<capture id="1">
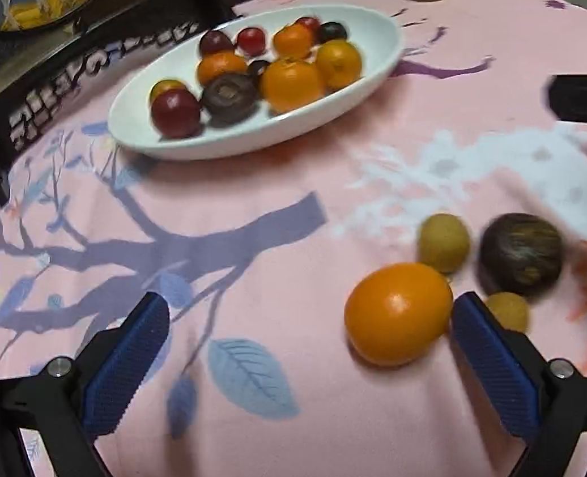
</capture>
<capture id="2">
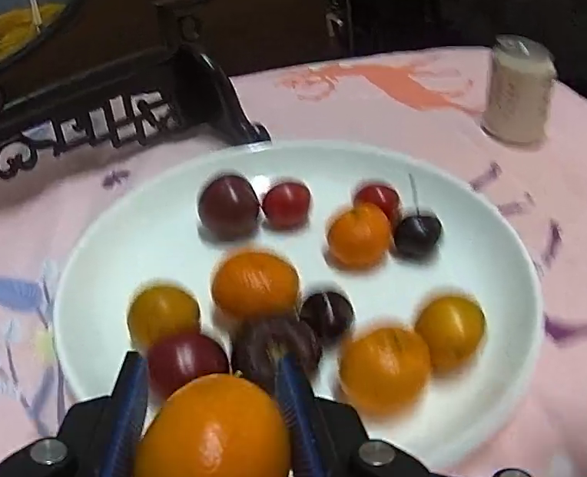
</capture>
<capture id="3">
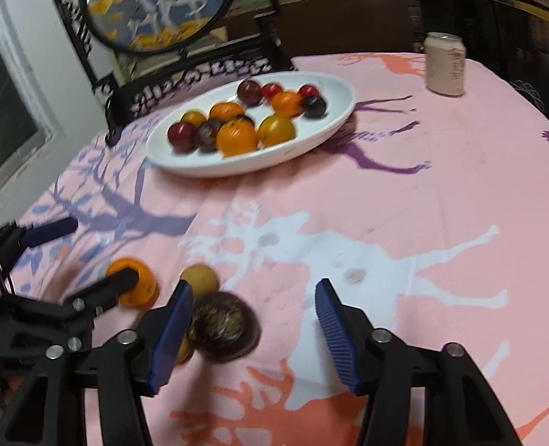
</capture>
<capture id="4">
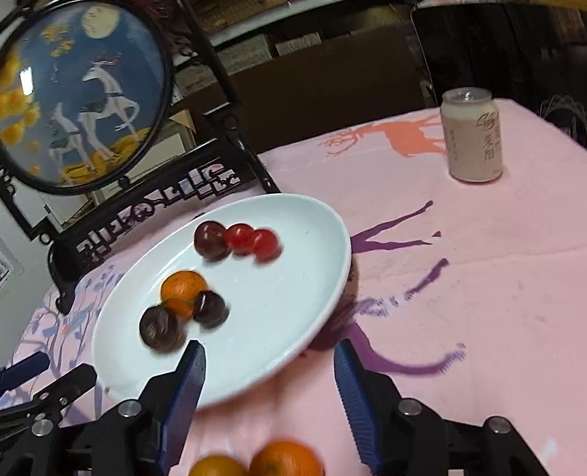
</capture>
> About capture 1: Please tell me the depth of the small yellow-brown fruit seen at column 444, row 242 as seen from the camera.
13.0 centimeters
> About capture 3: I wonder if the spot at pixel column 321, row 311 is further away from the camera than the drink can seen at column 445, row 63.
No
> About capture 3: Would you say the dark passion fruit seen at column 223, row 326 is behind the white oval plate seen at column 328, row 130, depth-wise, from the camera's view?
No
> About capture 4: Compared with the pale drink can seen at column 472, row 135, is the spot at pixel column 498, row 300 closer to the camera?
Yes
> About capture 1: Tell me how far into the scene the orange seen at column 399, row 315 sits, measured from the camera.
10.7 centimeters
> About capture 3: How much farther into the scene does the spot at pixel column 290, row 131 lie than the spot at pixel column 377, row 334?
15.0 centimeters
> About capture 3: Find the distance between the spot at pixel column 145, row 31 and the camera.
35.0 centimeters
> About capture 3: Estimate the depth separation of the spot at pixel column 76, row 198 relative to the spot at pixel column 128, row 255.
11.3 centimeters
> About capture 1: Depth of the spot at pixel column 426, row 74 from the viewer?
23.9 centimeters
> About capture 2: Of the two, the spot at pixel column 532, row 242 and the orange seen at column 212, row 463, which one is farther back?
The spot at pixel column 532, row 242
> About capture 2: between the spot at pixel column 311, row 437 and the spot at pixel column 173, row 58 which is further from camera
The spot at pixel column 173, row 58
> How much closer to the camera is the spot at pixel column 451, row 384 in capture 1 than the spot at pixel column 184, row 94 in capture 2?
29.0 centimeters
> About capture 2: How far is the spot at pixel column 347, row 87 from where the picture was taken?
50.6 centimeters
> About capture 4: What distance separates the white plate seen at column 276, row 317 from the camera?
23.7 centimeters
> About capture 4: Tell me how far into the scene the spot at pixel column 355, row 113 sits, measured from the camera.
101.0 centimeters
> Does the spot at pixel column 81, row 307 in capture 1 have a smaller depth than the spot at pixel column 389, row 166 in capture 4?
Yes
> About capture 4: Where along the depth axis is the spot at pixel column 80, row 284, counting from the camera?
43.9 centimeters
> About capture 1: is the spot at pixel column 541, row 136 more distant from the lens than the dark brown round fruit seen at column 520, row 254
Yes
